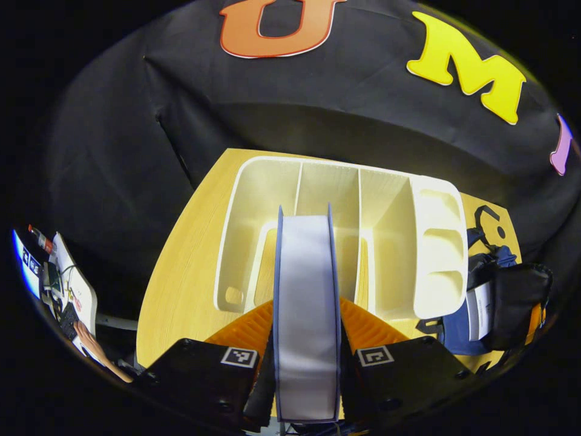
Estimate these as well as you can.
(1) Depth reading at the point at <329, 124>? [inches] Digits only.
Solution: 16.2
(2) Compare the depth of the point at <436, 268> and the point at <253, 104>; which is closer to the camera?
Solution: point at <436, 268>
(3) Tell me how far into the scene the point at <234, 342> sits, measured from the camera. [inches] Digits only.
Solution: 3.1
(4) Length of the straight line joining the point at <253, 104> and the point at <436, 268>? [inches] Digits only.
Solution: 21.3
